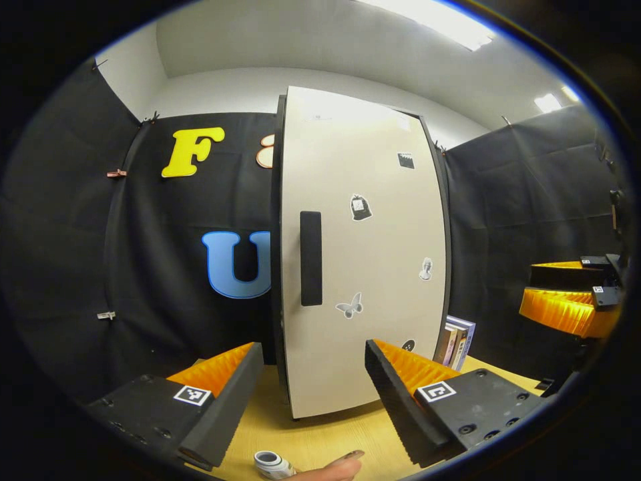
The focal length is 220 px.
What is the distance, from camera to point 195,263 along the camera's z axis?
0.776 m

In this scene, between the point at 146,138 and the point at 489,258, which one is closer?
the point at 146,138

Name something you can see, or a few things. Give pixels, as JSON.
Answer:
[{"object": "wooden table", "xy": [338, 441]}]

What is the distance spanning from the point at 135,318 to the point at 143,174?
0.793m

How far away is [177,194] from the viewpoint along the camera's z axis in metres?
0.775

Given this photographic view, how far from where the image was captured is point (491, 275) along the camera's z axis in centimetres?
92.5

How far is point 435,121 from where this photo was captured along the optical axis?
60.44 inches

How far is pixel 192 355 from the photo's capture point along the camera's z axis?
0.730m

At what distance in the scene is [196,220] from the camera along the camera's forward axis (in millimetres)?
793

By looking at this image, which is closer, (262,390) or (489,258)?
(262,390)

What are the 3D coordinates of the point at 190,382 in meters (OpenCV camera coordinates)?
(-0.067, 0.085, 0.072)

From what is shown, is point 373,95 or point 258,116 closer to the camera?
point 258,116

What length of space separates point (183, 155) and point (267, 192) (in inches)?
19.12

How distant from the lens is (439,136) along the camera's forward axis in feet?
4.917

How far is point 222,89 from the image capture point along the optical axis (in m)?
0.912

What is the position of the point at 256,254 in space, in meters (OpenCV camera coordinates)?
(-0.263, 0.064, 0.844)

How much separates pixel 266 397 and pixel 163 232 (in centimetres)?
84.9

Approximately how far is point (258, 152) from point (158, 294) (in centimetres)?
87.9
